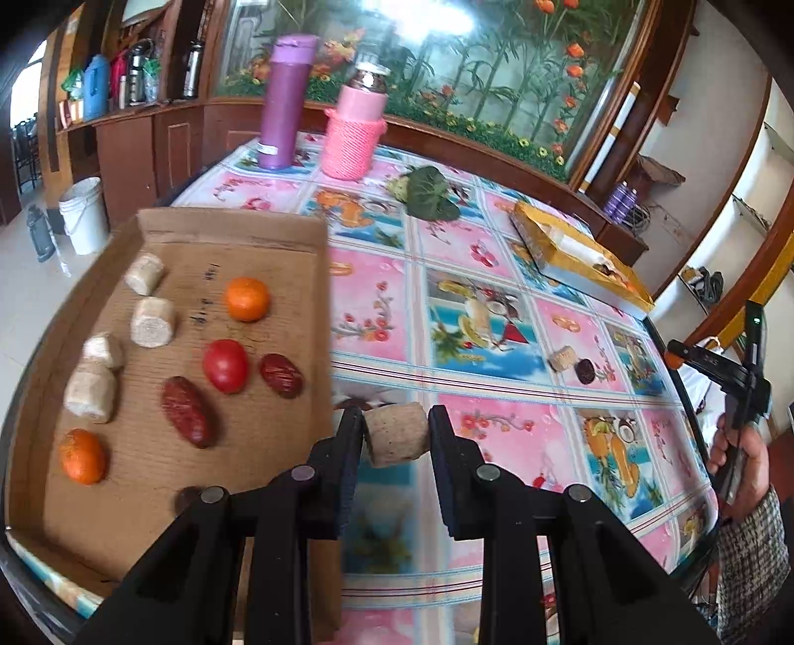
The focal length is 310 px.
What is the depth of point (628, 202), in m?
1.11
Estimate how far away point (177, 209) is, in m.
0.22
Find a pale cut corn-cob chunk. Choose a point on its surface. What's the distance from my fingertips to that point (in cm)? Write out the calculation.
Where the fingertips would meet: at (395, 413), depth ≈ 13.1 cm
Pale cut corn-cob chunk: at (397, 434), depth ≈ 10.9 cm
Ahead = object depth - fingertip depth = 10.9 - 13.1 = -2.2 cm
Right of the fingertips ≈ 0.1 cm
Down from the fingertips ≈ 0.2 cm
Straight-line distance = √(ahead² + right² + down²) = √((-2.2)² + 0.1² + 0.2²) = 2.2 cm
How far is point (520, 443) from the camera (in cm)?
21.0
